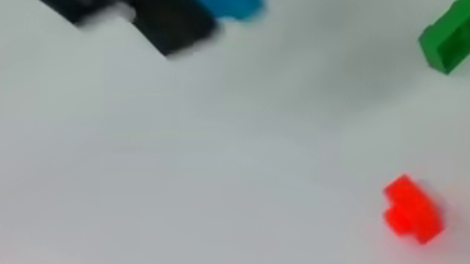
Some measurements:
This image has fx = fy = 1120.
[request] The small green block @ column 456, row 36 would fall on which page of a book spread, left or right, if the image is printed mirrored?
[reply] left
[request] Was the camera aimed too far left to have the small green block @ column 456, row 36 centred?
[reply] yes
